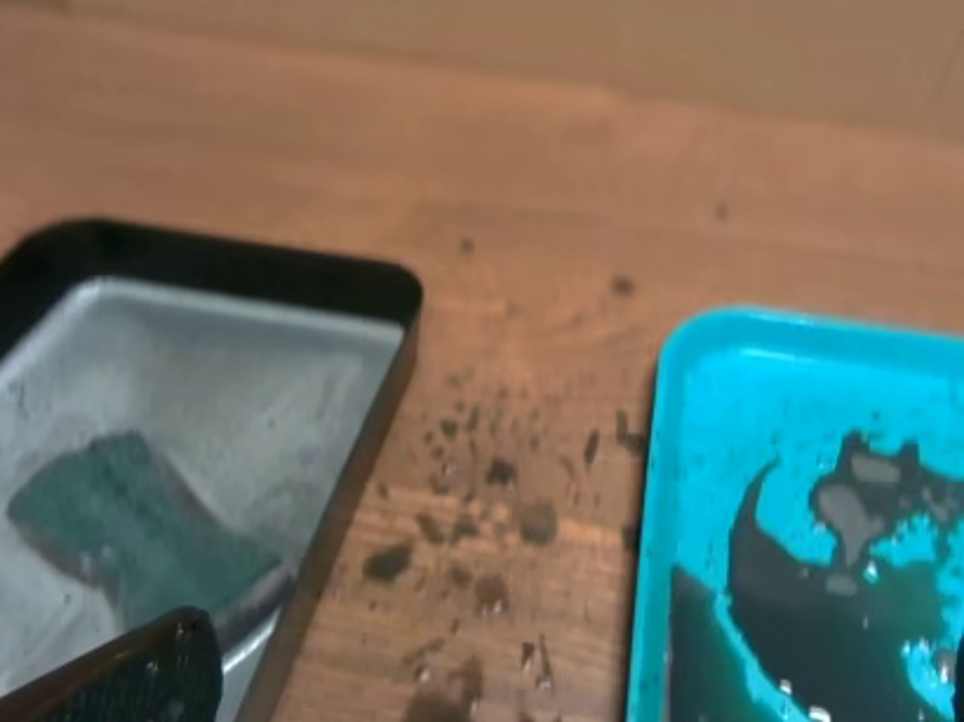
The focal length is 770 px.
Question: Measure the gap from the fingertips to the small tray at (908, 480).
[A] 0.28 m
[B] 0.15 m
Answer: A

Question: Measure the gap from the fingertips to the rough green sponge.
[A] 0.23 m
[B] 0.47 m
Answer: A

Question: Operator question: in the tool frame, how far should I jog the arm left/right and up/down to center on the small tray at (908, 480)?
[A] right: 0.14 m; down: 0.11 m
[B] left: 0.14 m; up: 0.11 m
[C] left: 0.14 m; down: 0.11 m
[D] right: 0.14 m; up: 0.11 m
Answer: A

